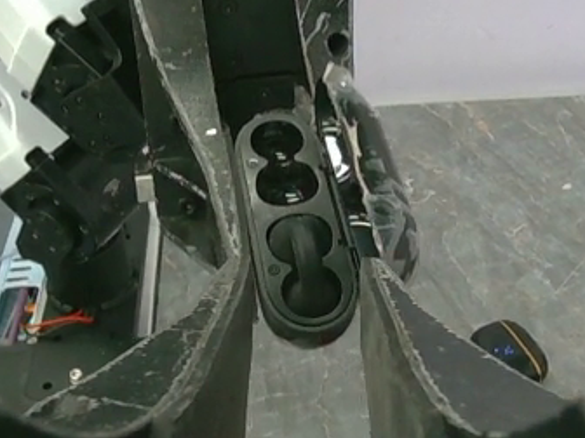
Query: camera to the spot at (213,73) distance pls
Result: 20.8 cm
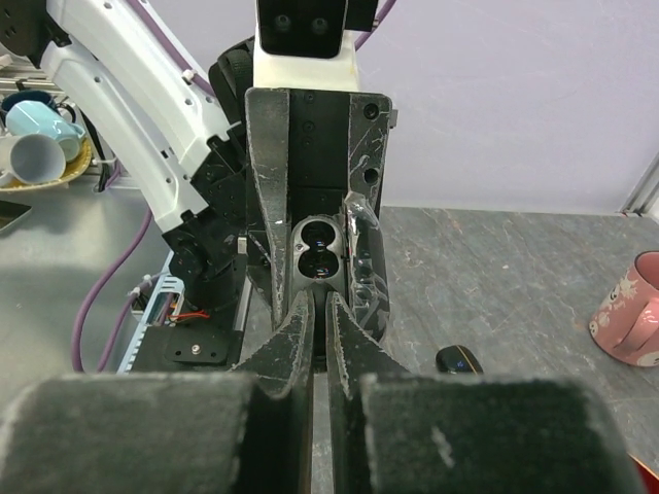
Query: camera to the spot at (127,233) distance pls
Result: 62.1 cm
